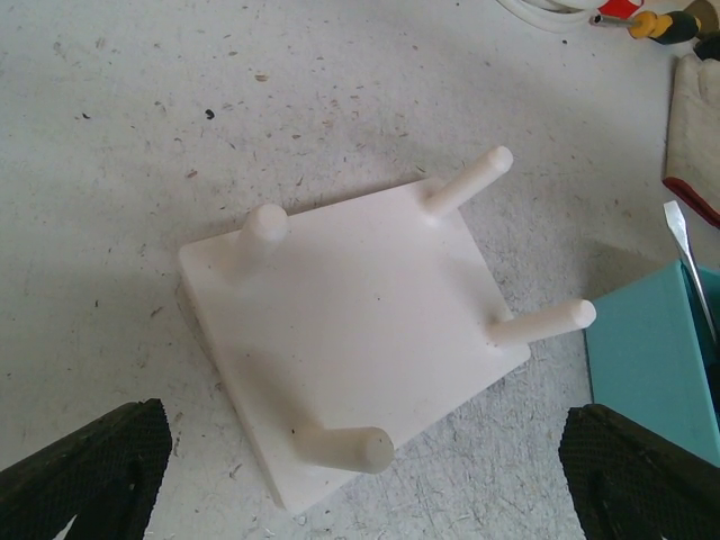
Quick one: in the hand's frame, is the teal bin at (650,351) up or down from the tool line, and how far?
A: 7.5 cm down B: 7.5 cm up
A
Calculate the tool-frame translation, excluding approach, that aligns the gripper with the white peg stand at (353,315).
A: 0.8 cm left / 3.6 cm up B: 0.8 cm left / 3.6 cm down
B
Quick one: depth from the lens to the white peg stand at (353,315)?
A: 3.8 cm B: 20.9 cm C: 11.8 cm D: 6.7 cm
B
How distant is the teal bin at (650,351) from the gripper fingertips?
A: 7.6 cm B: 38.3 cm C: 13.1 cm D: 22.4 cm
D
